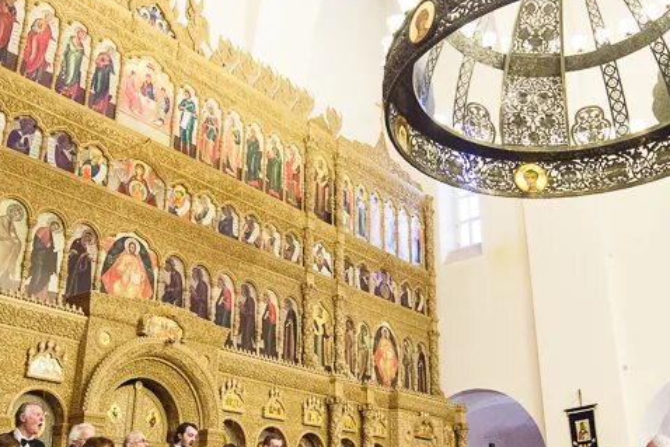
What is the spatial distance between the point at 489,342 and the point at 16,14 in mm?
10812

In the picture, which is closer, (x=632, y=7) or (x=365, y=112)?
(x=632, y=7)

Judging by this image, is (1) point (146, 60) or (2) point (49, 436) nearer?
(2) point (49, 436)

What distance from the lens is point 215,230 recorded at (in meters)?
11.9

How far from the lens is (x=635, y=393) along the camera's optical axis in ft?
45.1

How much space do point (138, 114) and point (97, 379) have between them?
3972mm

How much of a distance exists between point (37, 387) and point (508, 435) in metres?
16.3

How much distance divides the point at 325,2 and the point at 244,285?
9.11 m

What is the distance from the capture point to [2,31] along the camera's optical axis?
1004 cm

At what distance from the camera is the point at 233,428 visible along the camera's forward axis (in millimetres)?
11206

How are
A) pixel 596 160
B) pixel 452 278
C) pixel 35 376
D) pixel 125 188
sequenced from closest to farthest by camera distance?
pixel 596 160 → pixel 35 376 → pixel 125 188 → pixel 452 278

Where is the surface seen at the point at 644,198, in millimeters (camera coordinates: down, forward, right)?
(-483, 14704, 6011)

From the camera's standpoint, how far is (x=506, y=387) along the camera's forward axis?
614 inches

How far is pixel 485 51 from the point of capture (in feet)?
23.2

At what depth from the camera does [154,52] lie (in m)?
11.8

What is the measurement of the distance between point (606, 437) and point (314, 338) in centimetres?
565

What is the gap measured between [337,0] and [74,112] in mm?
10191

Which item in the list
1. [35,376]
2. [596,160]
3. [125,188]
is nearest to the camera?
[596,160]

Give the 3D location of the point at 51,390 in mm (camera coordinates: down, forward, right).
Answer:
(1948, 9093, -3281)

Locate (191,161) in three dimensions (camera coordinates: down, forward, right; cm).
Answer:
(-90, 1171, -212)

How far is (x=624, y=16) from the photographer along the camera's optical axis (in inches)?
618

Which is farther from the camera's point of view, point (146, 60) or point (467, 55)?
point (146, 60)

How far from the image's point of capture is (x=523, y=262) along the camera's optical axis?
16.2 m
